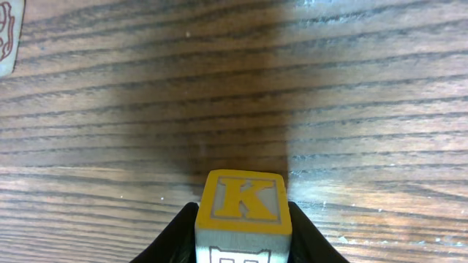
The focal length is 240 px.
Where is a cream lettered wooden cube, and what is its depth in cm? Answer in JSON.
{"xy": [243, 223], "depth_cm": 7.6}
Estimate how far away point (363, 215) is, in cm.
10.3
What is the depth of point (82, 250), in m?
0.13
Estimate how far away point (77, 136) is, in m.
0.10
